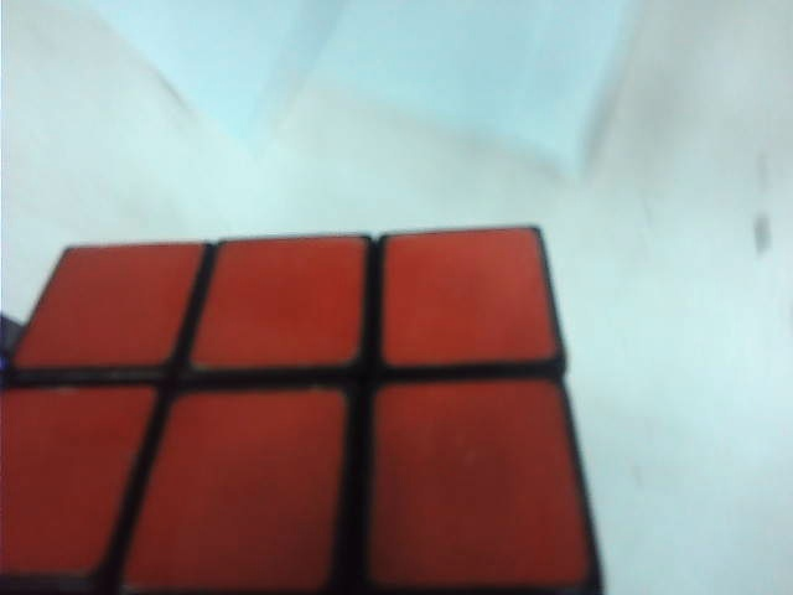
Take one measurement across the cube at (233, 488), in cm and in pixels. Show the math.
True span ~ 1.9 cm
Edge pixels: (148, 487), (340, 490)
Apparent span = sqrt((340 - 148)**2 + (490 - 487)**2) = 192 px
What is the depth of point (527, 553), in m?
0.05
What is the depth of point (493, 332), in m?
0.07
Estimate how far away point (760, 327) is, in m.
0.15
